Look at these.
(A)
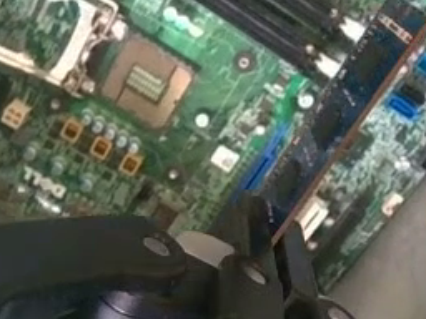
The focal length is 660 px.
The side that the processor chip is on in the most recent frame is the left.
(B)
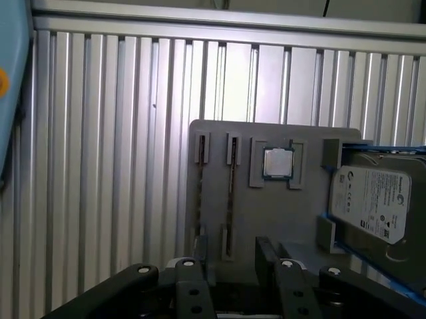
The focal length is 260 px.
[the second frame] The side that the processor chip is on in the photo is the right.
